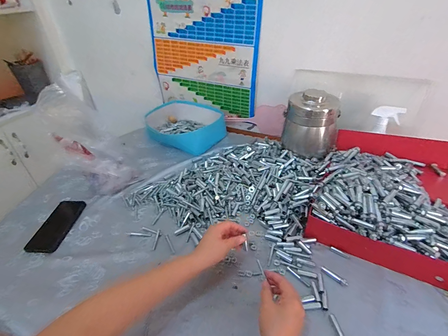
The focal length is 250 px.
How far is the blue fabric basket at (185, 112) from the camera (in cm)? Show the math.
Edge pixels: (148, 112), (224, 137)
Physical span across the view ≈ 32.9 cm
Apparent span = √((224 - 148)² + (137 - 112)²) = 80 px
Depth = focal length · physical span / apparent span = 250 · 32.9 / 80 = 102.8 cm
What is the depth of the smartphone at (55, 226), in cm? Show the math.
Edge pixels: (78, 201), (36, 252)
Physical span across the view ≈ 17.5 cm
Apparent span = √((78 - 36)² + (252 - 201)²) = 66 px
Depth = focal length · physical span / apparent span = 250 · 17.5 / 66 = 66.3 cm
